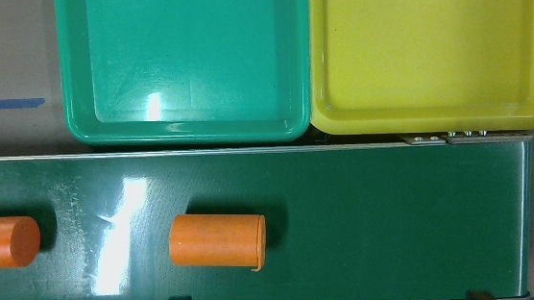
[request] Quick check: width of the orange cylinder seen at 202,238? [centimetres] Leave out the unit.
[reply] 4.6
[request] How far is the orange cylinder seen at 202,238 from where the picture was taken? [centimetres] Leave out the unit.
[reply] 40.1
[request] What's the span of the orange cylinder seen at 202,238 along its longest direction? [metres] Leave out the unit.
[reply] 0.086
